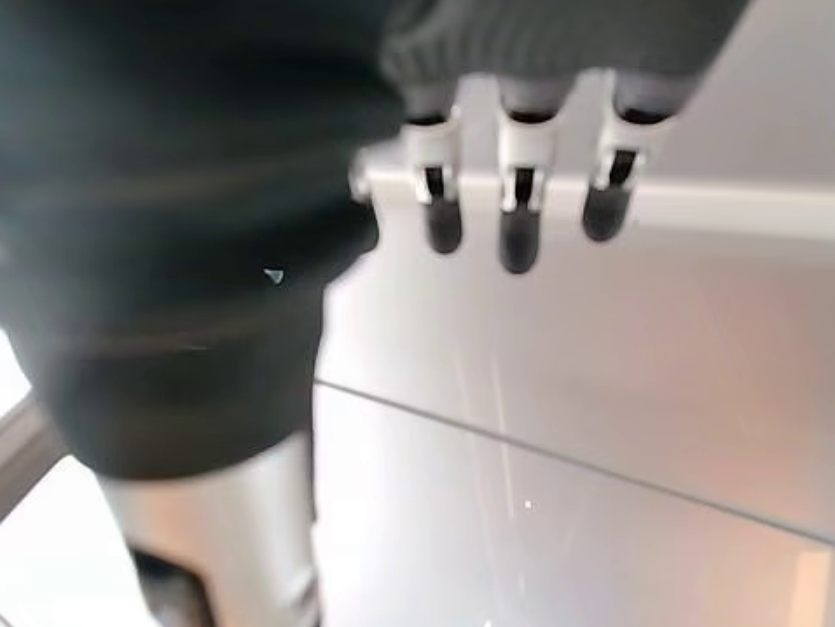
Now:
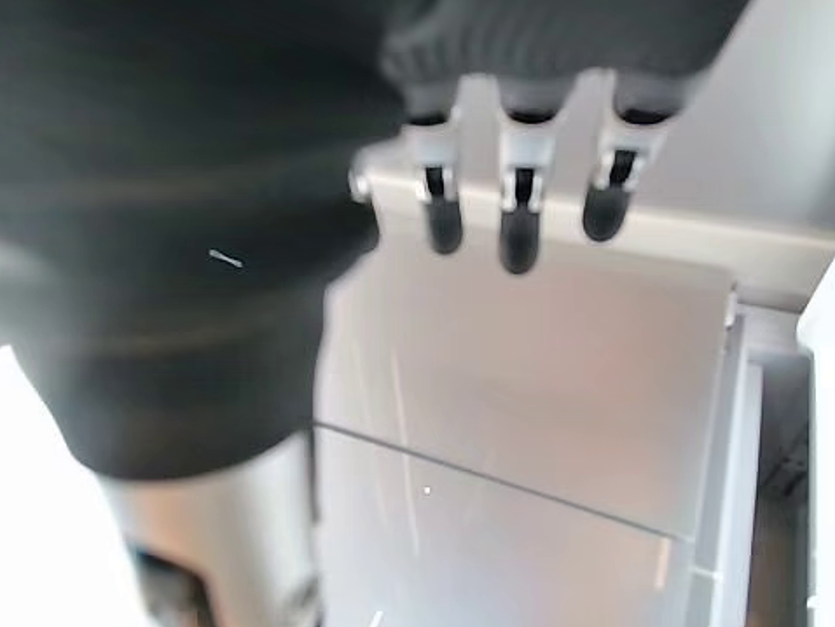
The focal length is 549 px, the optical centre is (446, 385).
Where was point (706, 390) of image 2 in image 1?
out of view
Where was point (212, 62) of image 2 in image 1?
on the gripper
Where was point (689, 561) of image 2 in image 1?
out of view
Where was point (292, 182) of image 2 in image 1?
on the gripper
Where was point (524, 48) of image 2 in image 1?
on the gripper
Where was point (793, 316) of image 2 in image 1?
out of view
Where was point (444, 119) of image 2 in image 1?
on the gripper
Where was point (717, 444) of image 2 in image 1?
out of view
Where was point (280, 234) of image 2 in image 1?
on the gripper
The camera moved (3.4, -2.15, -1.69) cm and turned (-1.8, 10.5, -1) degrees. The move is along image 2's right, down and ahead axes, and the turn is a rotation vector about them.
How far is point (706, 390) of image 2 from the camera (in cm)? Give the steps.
Same point in image 1: out of view, so can't triangulate
Depth by eye ≈ 78.9 cm
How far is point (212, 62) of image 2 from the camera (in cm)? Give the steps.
Same point in image 1: it moves with the camera, so can't triangulate
Depth by eye ≈ 4.7 cm
